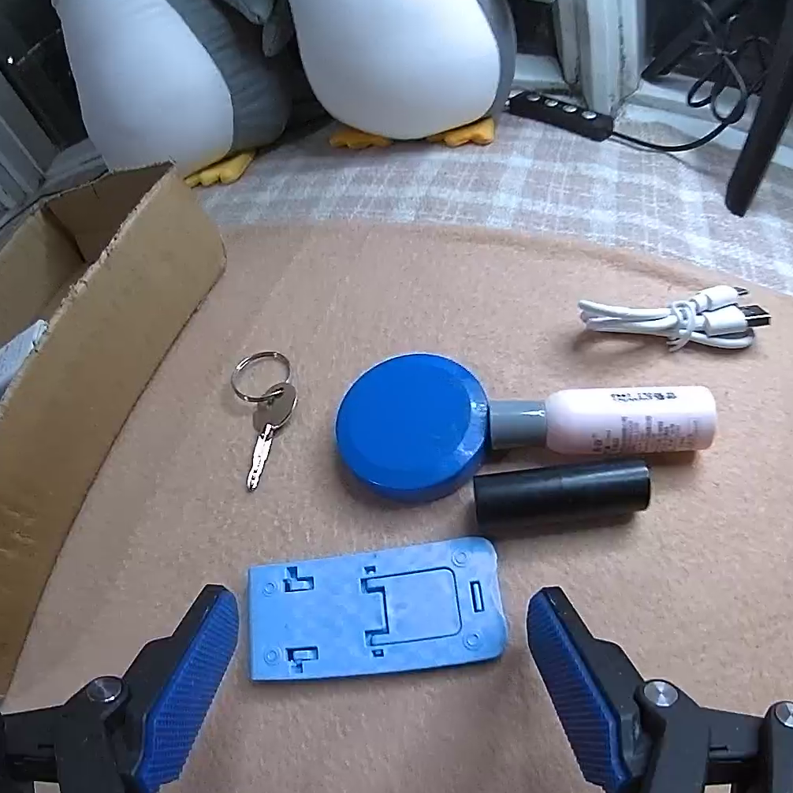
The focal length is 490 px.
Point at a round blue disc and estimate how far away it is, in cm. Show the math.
Location: (411, 424)
Opposite edges: (336, 421), (486, 433)
Size in the image = sqrt((486 - 336)^2 + (433 - 421)^2) = 150 px
Physical size: about 4.8 cm
Distance from the camera = focal length * physical size / size in the image = 490 * 4.8 / 150 = 15.7 cm
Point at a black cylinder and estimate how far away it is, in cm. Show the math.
Location: (582, 491)
Opposite edges: (559, 465), (566, 522)
Size in the image = sqrt((566 - 559)^2 + (522 - 465)^2) = 57 px
Physical size: about 1.6 cm
Distance from the camera = focal length * physical size / size in the image = 490 * 1.6 / 57 = 13.8 cm
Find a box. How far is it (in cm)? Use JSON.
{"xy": [113, 264], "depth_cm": 16.2}
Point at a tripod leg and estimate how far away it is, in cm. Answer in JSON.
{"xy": [743, 182], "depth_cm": 16.2}
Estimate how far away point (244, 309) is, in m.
0.214
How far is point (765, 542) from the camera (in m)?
0.118
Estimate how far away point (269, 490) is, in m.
0.169
